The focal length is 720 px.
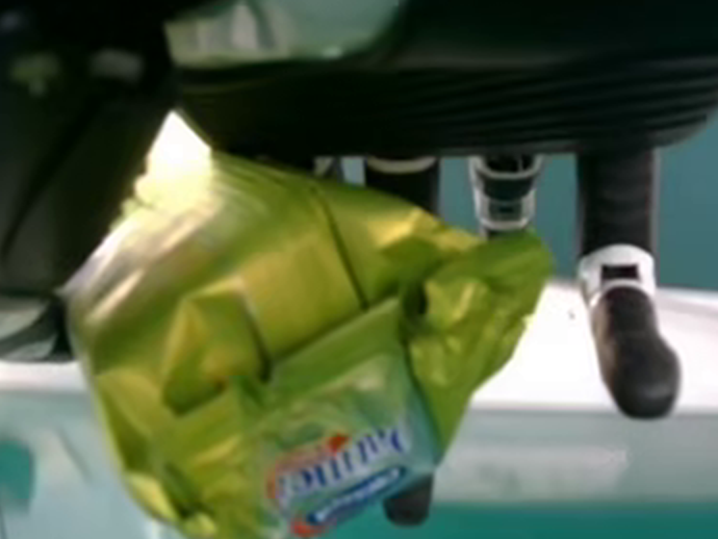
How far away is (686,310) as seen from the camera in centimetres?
59.2

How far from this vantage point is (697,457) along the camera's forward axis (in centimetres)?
42.3

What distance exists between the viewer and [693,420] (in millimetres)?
522

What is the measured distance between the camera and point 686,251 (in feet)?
2.065

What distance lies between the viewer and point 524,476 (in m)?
0.378

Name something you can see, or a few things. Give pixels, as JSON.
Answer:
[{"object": "packet", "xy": [305, 347]}]

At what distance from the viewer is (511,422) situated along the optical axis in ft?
1.646

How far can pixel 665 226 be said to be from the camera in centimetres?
62.9
